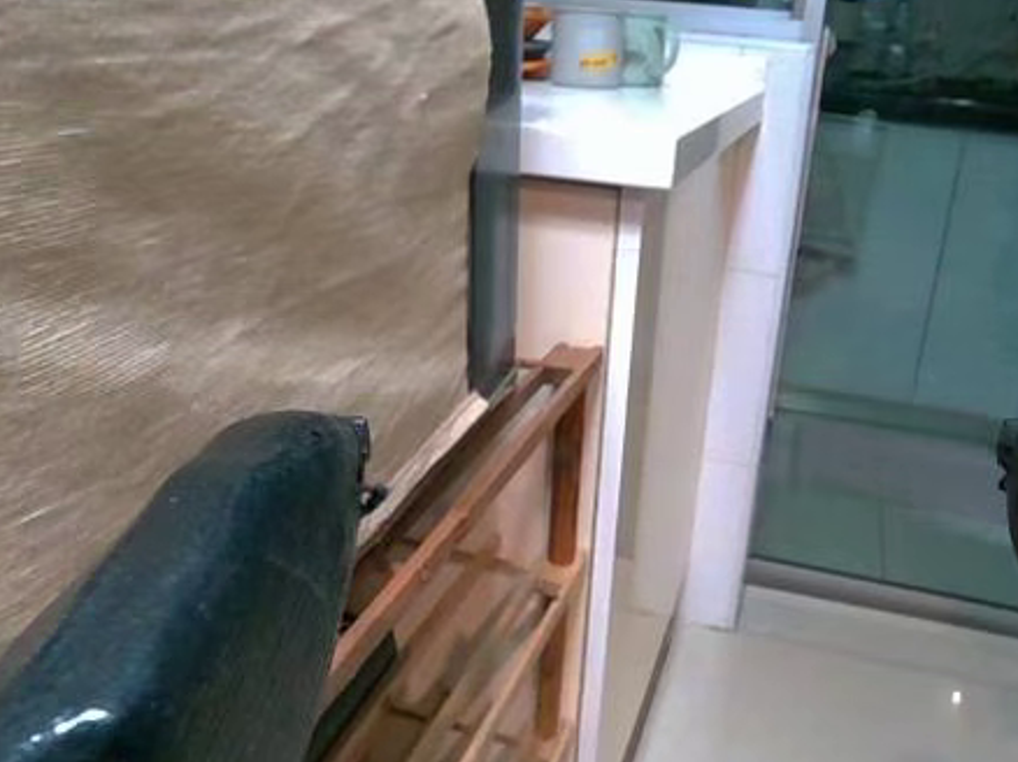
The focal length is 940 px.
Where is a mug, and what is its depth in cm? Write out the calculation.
Location: (586, 36)
Opposite edges: (551, 48), (621, 48)
Size in the image = 621 - 551 = 70 px
Actual size ≈ 6.9 cm
Distance = focal length · actual size / size in the image = 940 · 6.9 / 70 = 92.7 cm
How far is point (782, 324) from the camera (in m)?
1.129
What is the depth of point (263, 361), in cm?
30.7
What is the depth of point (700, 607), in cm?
122.9
